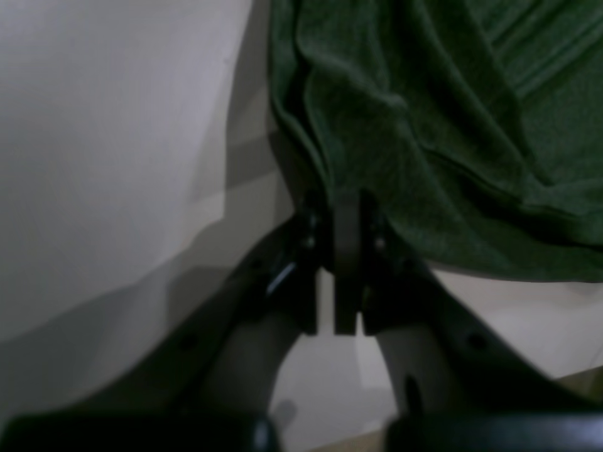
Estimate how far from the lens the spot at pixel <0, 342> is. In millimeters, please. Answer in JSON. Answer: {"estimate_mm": 108}
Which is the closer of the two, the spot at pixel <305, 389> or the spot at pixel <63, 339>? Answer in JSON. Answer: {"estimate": "spot at pixel <63, 339>"}
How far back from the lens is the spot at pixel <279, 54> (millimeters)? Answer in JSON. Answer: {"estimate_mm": 123}
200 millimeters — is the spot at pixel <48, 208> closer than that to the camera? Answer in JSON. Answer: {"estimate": true}
